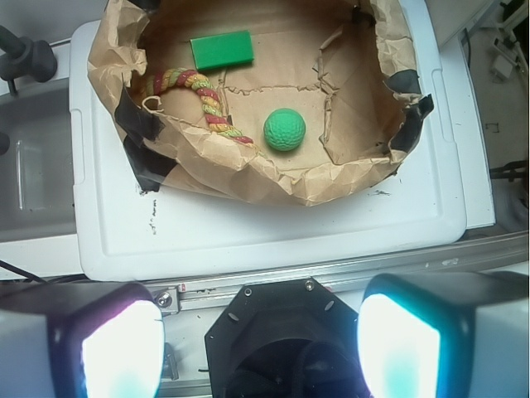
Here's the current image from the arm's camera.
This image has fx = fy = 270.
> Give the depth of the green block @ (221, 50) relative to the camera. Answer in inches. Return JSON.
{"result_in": 11.0}
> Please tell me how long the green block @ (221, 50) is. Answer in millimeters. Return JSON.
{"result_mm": 62}
